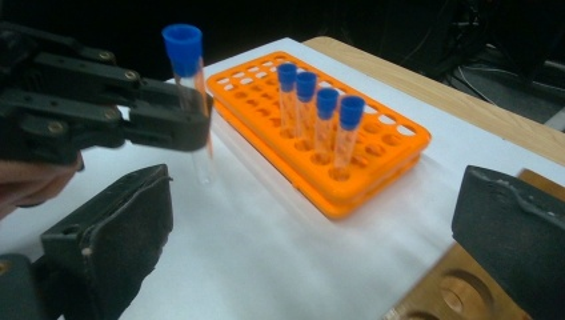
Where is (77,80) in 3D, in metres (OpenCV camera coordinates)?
(-0.110, -0.042, 0.155)

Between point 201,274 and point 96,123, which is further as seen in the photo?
point 201,274

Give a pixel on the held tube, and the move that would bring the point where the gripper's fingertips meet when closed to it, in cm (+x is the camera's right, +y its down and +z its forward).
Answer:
(193, 100), offset (-5.4, -3.7, 3.6)

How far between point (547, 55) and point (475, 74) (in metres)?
0.436

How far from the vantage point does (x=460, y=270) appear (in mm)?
140

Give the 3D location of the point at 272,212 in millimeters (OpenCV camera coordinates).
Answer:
(-9, 50, 272)

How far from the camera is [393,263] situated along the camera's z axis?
0.232 meters

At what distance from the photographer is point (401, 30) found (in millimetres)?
1407

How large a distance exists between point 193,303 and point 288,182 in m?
0.138

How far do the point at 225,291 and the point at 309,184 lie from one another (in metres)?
0.112

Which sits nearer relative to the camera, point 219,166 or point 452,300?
point 452,300

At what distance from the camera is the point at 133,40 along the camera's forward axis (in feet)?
2.785

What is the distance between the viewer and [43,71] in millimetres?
149

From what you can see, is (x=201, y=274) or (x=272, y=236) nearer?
(x=201, y=274)

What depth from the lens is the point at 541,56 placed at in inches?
49.14

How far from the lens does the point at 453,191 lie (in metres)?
0.281

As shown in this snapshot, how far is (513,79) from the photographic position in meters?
1.597

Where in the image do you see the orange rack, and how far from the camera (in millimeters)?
[379,152], 260 millimeters

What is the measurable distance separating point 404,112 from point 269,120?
0.620 ft
